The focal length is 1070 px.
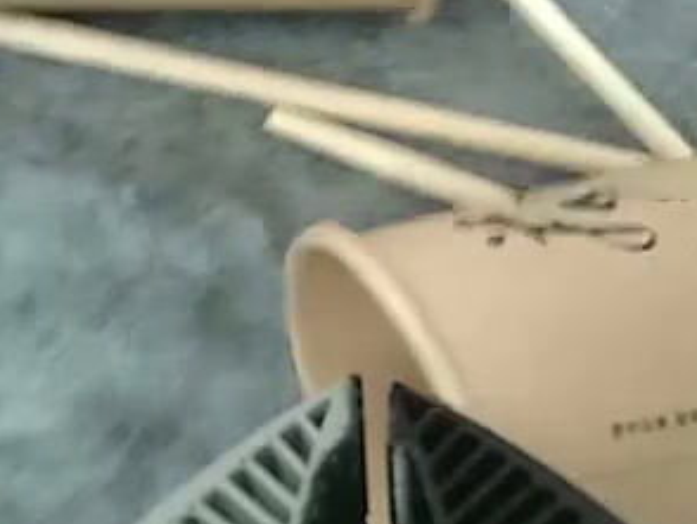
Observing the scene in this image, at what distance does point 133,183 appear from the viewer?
0.193 metres

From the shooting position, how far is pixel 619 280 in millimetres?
142

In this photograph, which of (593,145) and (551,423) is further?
(593,145)

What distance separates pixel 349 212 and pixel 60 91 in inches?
2.13

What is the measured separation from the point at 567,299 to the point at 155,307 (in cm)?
7.8

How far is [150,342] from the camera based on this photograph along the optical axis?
0.186 metres

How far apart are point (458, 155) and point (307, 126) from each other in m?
0.029

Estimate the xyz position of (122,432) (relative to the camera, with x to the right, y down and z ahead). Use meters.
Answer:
(-0.037, 0.028, 0.182)

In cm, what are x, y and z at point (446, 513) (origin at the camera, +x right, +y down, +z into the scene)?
(1.0, 2.5, 10.6)

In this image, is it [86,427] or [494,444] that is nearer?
[494,444]

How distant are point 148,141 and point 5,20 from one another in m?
0.030

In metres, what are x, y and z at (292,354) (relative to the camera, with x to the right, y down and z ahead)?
(-0.010, 0.016, 0.188)

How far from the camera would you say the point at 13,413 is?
181 mm

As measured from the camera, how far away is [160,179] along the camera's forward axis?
194mm

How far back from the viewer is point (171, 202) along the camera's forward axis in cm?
19.3

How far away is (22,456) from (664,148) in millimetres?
128

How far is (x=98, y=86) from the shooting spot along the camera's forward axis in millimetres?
197

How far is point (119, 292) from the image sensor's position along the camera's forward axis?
0.188 meters

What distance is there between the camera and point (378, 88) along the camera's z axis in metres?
0.203

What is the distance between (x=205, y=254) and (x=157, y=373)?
0.022 m
